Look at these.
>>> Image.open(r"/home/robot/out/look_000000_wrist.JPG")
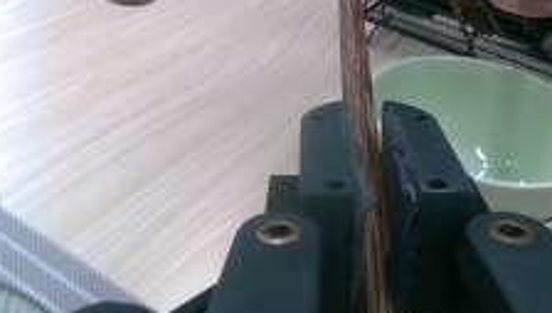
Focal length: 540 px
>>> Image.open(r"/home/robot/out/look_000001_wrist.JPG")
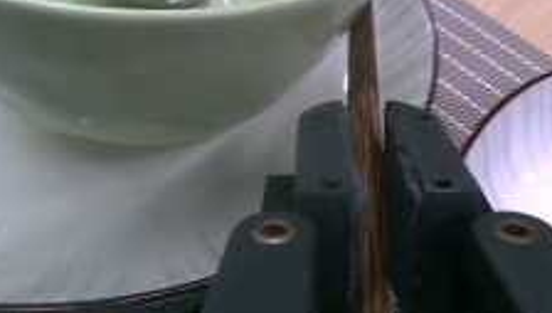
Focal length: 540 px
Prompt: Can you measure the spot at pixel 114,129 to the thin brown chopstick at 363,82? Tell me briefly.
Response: Close to 5.4 cm.

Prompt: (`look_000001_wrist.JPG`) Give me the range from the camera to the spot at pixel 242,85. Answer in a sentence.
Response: The spot at pixel 242,85 sits about 11.0 cm away.

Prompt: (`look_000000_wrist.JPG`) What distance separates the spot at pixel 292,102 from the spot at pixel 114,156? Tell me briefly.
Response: Roughly 14.1 cm.

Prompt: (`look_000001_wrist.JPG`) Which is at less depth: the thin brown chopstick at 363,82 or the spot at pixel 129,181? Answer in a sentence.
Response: That would be the thin brown chopstick at 363,82.

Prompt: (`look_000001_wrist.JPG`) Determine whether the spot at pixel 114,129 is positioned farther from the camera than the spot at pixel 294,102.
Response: no

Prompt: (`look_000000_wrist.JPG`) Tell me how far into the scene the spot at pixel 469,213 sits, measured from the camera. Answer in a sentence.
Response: That's 7.6 cm.

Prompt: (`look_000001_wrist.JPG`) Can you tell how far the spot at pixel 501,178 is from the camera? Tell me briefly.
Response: 13.0 cm.

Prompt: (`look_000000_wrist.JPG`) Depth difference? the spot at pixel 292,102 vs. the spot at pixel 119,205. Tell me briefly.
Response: Approximately 10.5 cm.

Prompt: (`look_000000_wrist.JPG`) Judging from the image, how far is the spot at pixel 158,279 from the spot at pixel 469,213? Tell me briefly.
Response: 22.2 cm or so.

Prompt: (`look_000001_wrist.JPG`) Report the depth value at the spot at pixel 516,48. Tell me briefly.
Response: Depth: 20.6 cm.

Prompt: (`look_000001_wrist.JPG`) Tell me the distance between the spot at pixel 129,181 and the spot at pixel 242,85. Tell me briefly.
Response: ~5.7 cm

